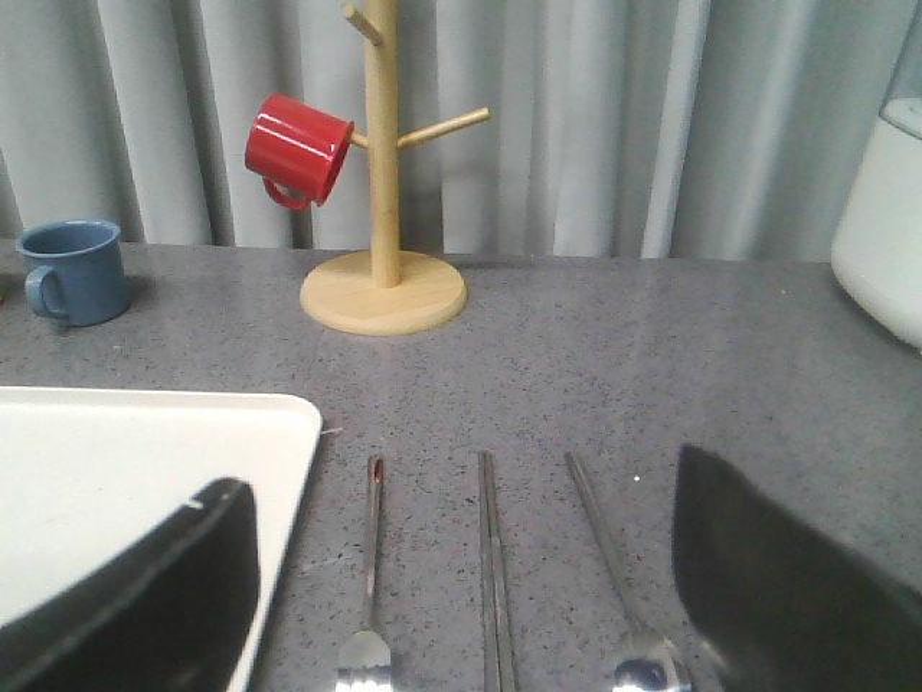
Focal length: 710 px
Input: What planar nudge makes the fingers point straight at the spoon near (649, 662)?
A: 8.5 cm right, 19.2 cm up B: 8.5 cm left, 19.2 cm up C: 8.5 cm right, 19.2 cm down D: 8.5 cm left, 19.2 cm down
Output: C
Input: how far ahead along the gripper direction is the spoon near (649, 662)
A: 10.0 cm B: 16.1 cm
Output: B
Input: The tray near (97, 462) — left of the gripper or not?
A: Yes B: No
Output: A
Input: Is the slim shiny utensil handle near (376, 462) still farther away than 64 cm along the line the tool tip is pointing?
A: No B: Yes
Output: A
Input: I'm aiming for the slim shiny utensil handle near (376, 462): left or right from here?
A: right B: left
Output: B
